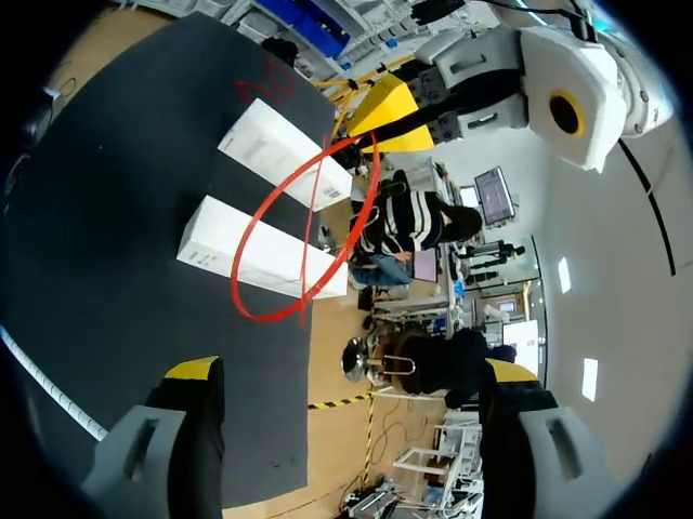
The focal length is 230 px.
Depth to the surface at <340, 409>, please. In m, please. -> 1.51 m
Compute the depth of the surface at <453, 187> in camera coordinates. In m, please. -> 2.21 m
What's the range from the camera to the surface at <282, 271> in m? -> 0.31 m
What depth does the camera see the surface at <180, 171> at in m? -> 0.28 m
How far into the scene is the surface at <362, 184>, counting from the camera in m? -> 2.37 m
